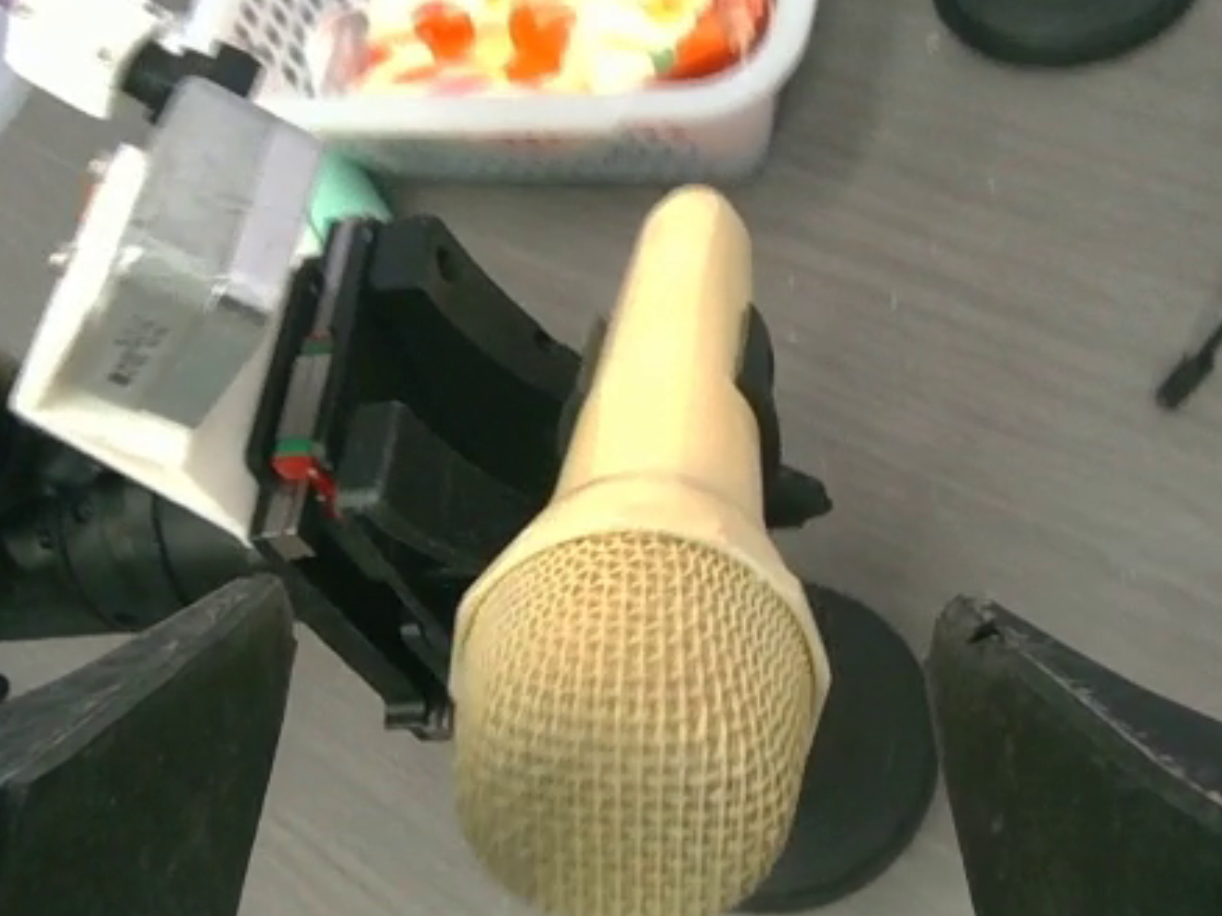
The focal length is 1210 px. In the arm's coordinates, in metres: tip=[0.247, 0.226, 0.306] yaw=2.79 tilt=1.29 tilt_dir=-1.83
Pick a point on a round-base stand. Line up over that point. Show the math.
Round-base stand: at (867, 792)
Going straight down, the gripper lands at: (604, 612)
Error right in the picture ≈ 0.002 m
Error up in the picture ≈ 0.013 m (measured parallel to the ground, though from here the point appears below the landing spot)
Picture right, in the arm's axes = (cos(yaw), sin(yaw)) = (cos(2.79), sin(2.79)) = (-0.939, 0.344)
Picture up, in the arm's axes = (-sin(yaw), cos(yaw)) = (-0.344, -0.939)
Move = error right * picture right + error up * picture up = 0.002 * (-0.939, 0.344) + 0.013 * (-0.344, -0.939) = (-0.006, -0.012) m
Target = tip + move = (0.247, 0.226) + (-0.006, -0.012) = (0.241, 0.214) m
Length of the move = sqrt((-0.006)^2 + (-0.012)^2) = 0.013 m
Lined up before moving (within 0.02 m)? 0.013 < 0.02, so yes
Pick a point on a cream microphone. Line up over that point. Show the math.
Cream microphone: at (638, 675)
Going straight down, the gripper lands at: (604, 612)
Error right in the picture ≈ 0.007 m
Error up in the picture ≈ -0.010 m
Picture right, in the arm's axes = (cos(yaw), sin(yaw)) = (cos(2.79), sin(2.79)) = (-0.939, 0.344)
Picture up, in the arm's axes = (-sin(yaw), cos(yaw)) = (-0.344, -0.939)
Move = error right * picture right + error up * picture up = 0.007 * (-0.939, 0.344) + (-0.010) * (-0.344, -0.939) = (-0.003, 0.012) m
Target = tip + move = (0.247, 0.226) + (-0.003, 0.012) = (0.244, 0.238) m
Length of the move = sqrt((-0.003)^2 + 0.012^2) = 0.012 m
Lined up before moving (within 0.02 m)? 0.012 < 0.02, so yes
